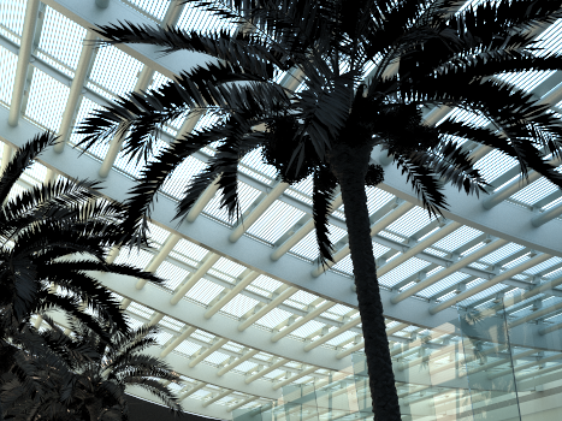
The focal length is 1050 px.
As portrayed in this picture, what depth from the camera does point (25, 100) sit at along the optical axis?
850 inches

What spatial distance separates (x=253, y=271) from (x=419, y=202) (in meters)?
7.34

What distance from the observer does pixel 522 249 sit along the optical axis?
785 inches

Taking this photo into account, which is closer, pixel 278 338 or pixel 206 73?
pixel 206 73

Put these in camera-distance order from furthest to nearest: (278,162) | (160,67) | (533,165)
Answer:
(160,67)
(278,162)
(533,165)

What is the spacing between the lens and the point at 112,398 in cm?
2763

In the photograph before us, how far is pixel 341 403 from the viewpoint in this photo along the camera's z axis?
1435cm

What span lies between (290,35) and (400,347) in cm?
422

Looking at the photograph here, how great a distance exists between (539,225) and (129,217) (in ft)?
29.4

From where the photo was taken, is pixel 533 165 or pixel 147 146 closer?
pixel 533 165

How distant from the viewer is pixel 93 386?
1098 inches

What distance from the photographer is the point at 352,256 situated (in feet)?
34.6

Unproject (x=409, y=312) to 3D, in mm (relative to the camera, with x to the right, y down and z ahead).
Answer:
(2860, 2225, 23377)

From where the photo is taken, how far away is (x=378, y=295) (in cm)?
1039

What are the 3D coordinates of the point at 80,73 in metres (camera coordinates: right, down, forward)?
(-3.29, -2.17, 18.63)

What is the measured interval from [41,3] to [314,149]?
1030 cm

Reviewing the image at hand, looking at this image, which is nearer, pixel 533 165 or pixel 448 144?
pixel 533 165

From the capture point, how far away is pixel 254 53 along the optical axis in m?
10.4

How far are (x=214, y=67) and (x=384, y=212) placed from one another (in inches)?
354

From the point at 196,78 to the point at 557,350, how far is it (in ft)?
15.3

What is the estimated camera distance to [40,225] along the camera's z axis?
14875 mm

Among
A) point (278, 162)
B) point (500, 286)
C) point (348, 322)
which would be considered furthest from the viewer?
point (348, 322)

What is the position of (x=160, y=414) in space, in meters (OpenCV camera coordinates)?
(-4.61, 7.68, 39.82)
